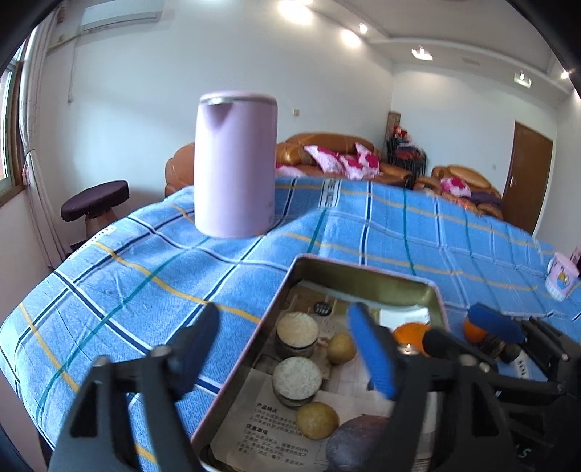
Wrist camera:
farther item, pixel 282,245 vs pixel 346,329 ... Pixel 282,245.
pixel 401,356 vs pixel 311,76 closest ... Pixel 401,356.
closer one (pixel 182,137, pixel 147,323) ... Pixel 147,323.
pixel 401,356 → pixel 311,76 length ... 3121 mm.
pixel 126,108 depth (from camera) ... 1254 mm.
